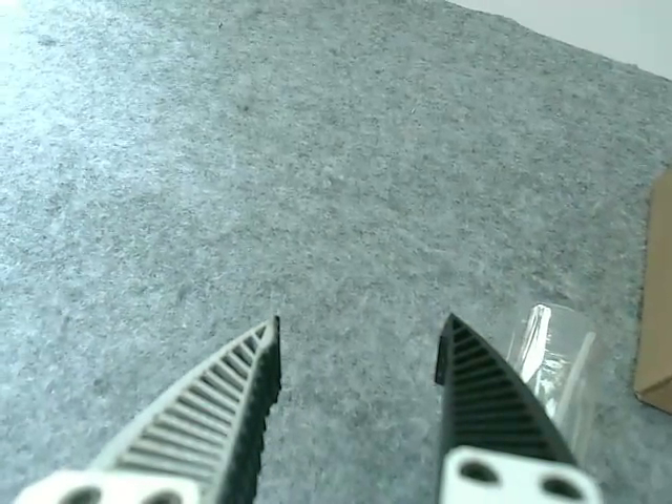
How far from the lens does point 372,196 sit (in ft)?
0.815

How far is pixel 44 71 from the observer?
28.0 centimetres

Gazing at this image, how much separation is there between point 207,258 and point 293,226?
45mm

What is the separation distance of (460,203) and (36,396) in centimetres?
21.2

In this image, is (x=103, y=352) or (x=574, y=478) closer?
(x=574, y=478)

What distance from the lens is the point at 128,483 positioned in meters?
0.072

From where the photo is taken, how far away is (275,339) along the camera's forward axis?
0.411ft

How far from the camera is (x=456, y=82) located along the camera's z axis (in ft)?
0.997

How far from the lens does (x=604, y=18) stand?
0.359 meters

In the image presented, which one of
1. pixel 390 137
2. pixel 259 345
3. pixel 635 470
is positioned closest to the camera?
pixel 259 345

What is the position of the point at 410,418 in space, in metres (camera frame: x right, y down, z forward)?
(0.030, 0.064, 0.192)

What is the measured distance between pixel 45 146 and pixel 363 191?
0.169 meters

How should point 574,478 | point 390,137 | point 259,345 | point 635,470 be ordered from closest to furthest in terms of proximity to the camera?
point 574,478 < point 259,345 < point 635,470 < point 390,137

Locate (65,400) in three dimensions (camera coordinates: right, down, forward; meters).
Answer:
(-0.106, 0.055, 0.187)

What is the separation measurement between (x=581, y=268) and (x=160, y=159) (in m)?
0.223

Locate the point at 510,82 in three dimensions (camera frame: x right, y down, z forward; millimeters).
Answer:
(113, -116, 308)

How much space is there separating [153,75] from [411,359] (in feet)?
0.738

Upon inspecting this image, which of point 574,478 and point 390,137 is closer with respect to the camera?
point 574,478

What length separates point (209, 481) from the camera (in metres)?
0.078

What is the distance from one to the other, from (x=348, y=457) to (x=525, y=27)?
0.320 metres

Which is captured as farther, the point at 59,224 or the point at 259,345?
the point at 59,224

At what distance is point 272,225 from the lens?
23.5 centimetres

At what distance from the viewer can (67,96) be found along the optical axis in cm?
27.0
